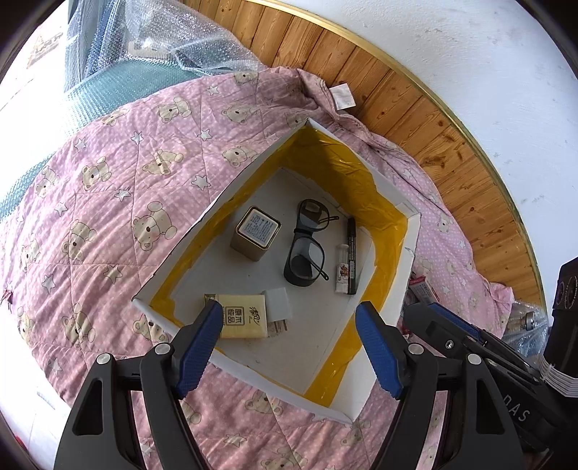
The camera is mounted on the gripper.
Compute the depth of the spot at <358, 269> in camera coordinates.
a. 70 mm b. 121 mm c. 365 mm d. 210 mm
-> c. 365 mm
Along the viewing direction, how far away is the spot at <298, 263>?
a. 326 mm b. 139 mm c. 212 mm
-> a. 326 mm
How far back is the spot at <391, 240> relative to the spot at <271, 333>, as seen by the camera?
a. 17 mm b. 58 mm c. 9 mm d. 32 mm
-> b. 58 mm
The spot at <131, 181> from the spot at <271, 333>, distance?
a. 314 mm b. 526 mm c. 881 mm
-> a. 314 mm
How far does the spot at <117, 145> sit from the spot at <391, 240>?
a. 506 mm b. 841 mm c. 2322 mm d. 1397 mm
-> a. 506 mm
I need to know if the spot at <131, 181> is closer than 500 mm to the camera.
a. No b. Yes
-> b. Yes
